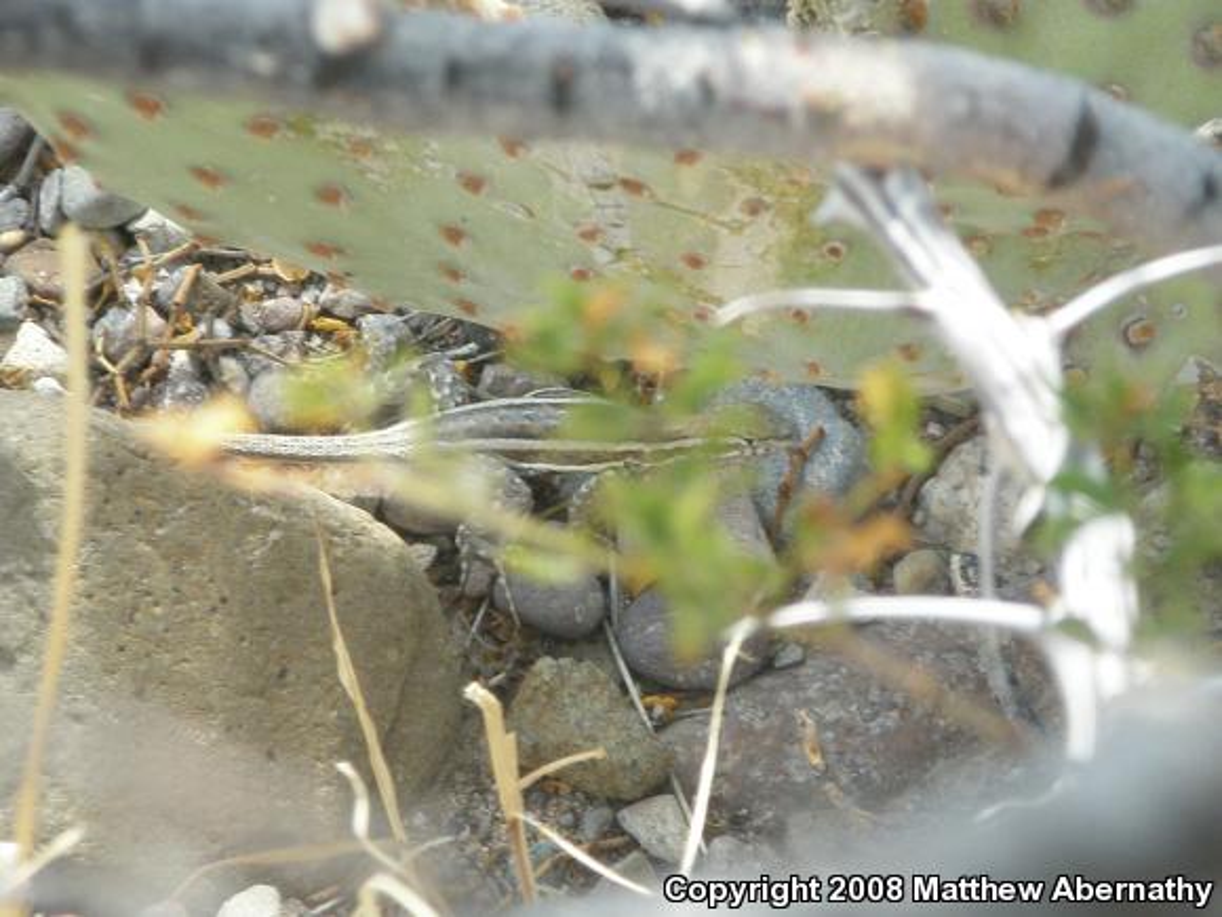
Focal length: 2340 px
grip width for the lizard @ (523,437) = 1.5 centimeters
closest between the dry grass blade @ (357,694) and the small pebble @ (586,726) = the dry grass blade
